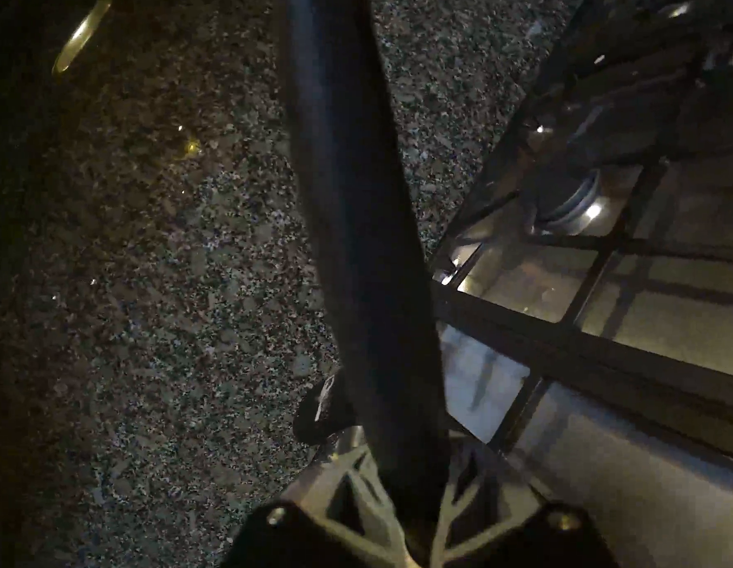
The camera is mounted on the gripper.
**Report the depth value at the spot at column 684, row 448. Answer in a sentence.**
Along the camera's viewing axis, the spot at column 684, row 448 is 0.172 m out.

**What's the camera depth reading for the spot at column 190, row 118? Answer in a sentence.**
In this image, the depth of the spot at column 190, row 118 is roughly 0.434 m.

**dist the spot at column 190, row 118 to the spot at column 374, row 79? Answer in a sentence.**
Between the spot at column 190, row 118 and the spot at column 374, row 79, the distance is 0.436 m.

